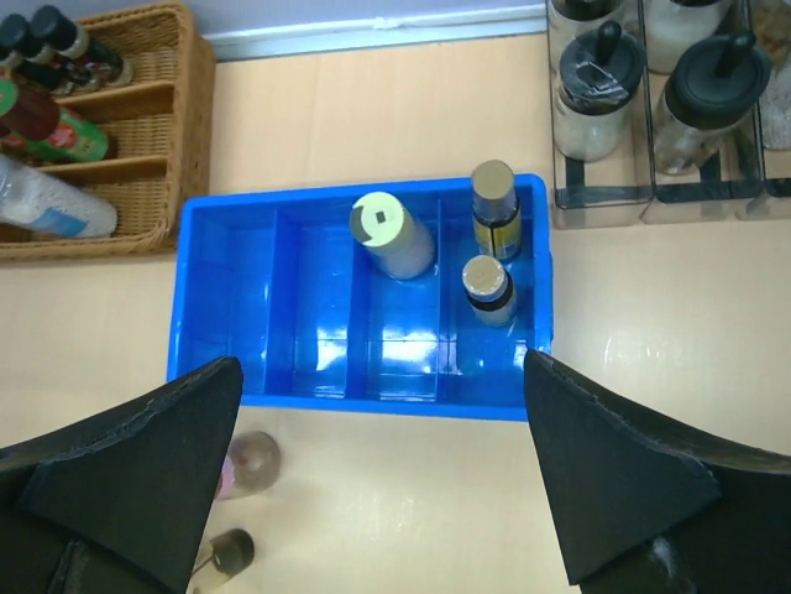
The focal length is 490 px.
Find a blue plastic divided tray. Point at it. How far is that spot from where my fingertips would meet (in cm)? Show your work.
Where the fingertips would meet: pixel (380, 363), depth ~ 14.9 cm
Blue plastic divided tray: pixel (278, 290), depth ~ 48.6 cm
Ahead = object depth - fingertip depth = 48.6 - 14.9 = 33.7 cm
Right of the fingertips ~ -11.3 cm
Down from the fingertips ~ -2.9 cm
Total distance = sqrt(ahead**2 + right**2 + down**2) = sqrt(33.7**2 + (-11.3)**2 + (-2.9)**2) = 35.7 cm
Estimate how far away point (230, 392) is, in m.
0.139
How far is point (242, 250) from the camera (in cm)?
55.0
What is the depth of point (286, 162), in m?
0.556
